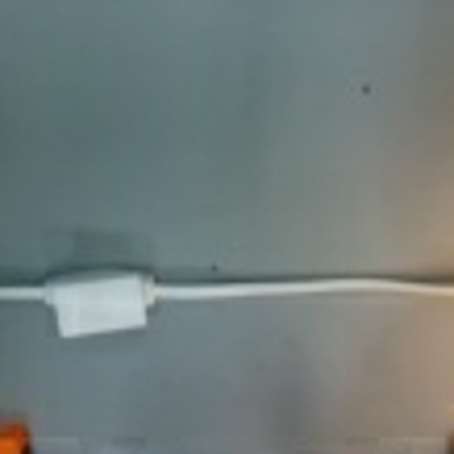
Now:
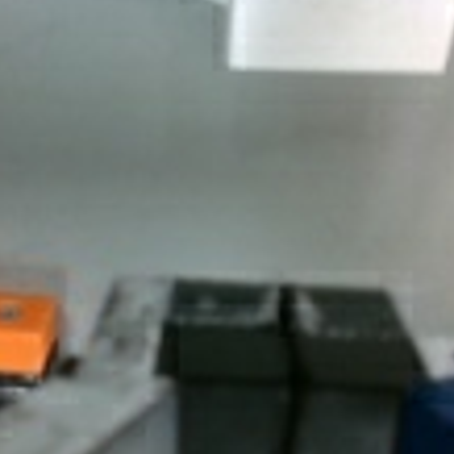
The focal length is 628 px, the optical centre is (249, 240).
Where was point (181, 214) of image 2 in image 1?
[71, 384]
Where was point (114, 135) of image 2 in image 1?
[37, 355]
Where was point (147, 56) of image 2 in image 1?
[45, 325]
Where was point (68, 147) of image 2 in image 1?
[19, 363]
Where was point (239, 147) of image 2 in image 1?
[90, 354]
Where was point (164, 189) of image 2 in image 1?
[62, 374]
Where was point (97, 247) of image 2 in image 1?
[37, 403]
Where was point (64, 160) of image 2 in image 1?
[18, 368]
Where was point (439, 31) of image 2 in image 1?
[134, 317]
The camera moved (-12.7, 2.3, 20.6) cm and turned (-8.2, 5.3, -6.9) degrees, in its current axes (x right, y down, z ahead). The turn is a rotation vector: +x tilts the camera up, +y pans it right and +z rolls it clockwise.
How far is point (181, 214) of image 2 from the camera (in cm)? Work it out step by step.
In image 1: (71, 384)
Lens distortion: small
Corrected for the turn = (71, 384) rotated by (8.2, -5.3, 6.9) degrees = (0, 269)
Disparity in x = 0 - 181 = -181 px
Pixels from centre = 0 - 249 = -249 px
Depth = (focal length * move right - pixels from centre * move ahead) / disparity = (628 * (-12.7) - (-249) * 20.6) / (-181) = (-7975.6 - (-5129.4)) / (-181) = -2846.2 / (-181) = 15.7 cm
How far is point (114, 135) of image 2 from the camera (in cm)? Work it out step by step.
In image 1: (37, 355)
Lens distortion: small
Corrected for the turn = (37, 355) rotated by (8.2, -5.3, 6.9) degrees = (-34, 236)
Disparity in x = -34 - 114 = -148 px
Pixels from centre = -34 - 249 = -283 px
Depth = (focal length * move right - pixels from centre * move ahead) / disparity = (628 * (-12.7) - (-283) * 20.6) / (-148) = (-7975.6 - (-5829.8)) / (-148) = -2145.8 / (-148) = 14.5 cm
